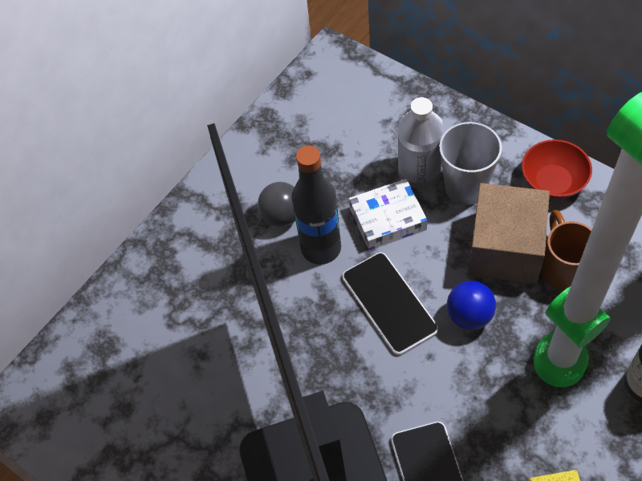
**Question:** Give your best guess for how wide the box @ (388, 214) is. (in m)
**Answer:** 0.10

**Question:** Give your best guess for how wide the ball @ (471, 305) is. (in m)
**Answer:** 0.06

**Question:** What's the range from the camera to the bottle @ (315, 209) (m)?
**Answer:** 1.23

